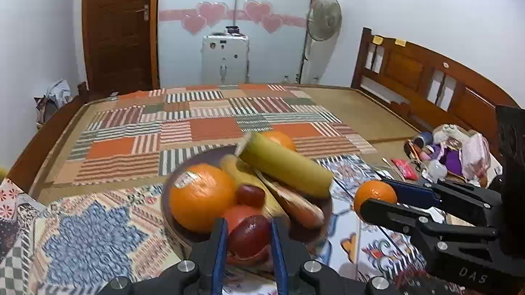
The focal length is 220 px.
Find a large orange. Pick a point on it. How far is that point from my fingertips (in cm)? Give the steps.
Where the fingertips would meet: pixel (250, 225), depth: about 13.1 cm
Large orange: pixel (204, 191), depth: about 19.4 cm
Ahead = object depth - fingertip depth = 19.4 - 13.1 = 6.3 cm
Right of the fingertips: about -4.0 cm
Down from the fingertips: about -1.4 cm
Distance = sqrt(ahead^2 + right^2 + down^2) = sqrt(6.3^2 + (-4.0)^2 + (-1.4)^2) = 7.6 cm
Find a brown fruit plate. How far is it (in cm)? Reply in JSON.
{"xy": [212, 156], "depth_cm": 31.0}
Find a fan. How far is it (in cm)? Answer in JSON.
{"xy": [323, 22], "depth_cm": 144.1}
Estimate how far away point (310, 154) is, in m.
0.721
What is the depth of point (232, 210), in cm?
17.8
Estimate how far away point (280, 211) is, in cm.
20.6
